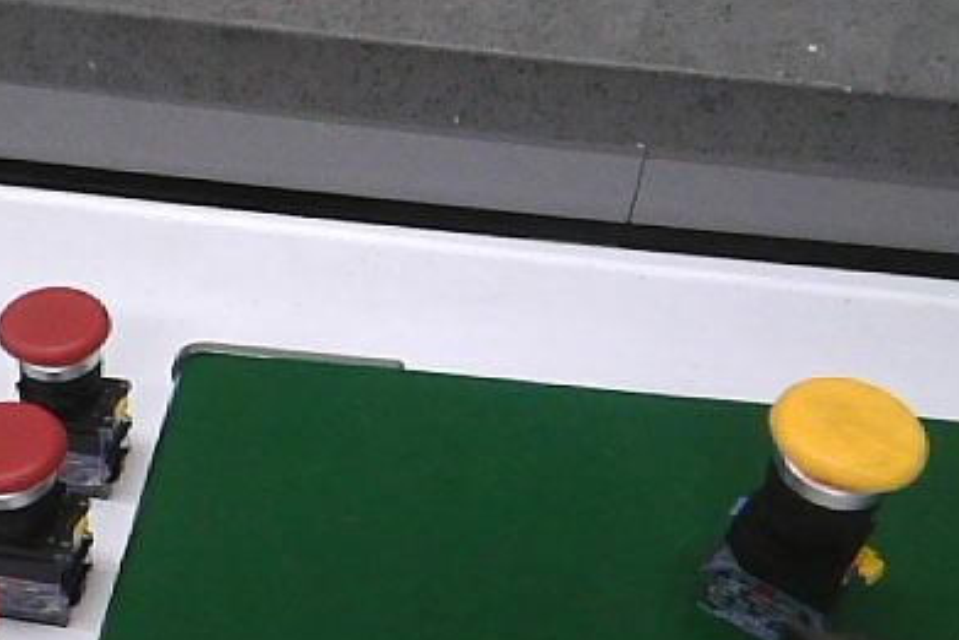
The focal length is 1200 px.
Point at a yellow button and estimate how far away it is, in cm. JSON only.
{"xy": [840, 427], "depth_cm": 31.5}
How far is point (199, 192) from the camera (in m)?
0.595
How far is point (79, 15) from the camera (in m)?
0.528
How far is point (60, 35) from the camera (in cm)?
53.7
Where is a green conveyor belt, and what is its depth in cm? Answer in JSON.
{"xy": [393, 562], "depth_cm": 35.7}
